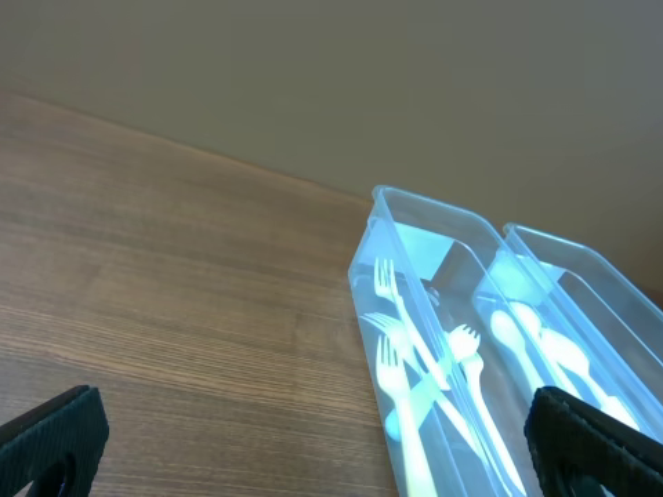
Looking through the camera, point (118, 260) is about 36 centimeters away.
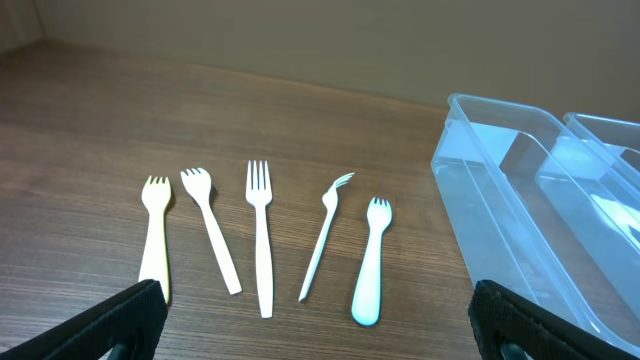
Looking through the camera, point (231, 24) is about 55 centimeters away.
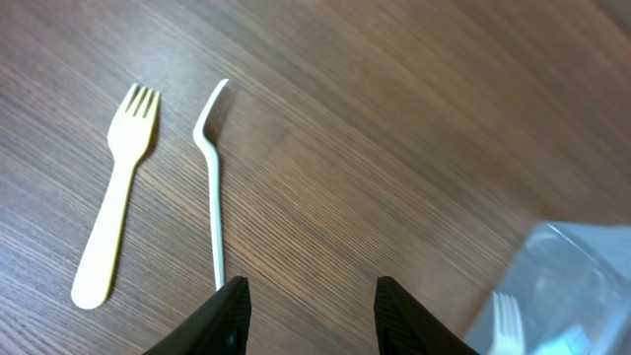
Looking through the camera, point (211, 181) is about 24 centimeters away.
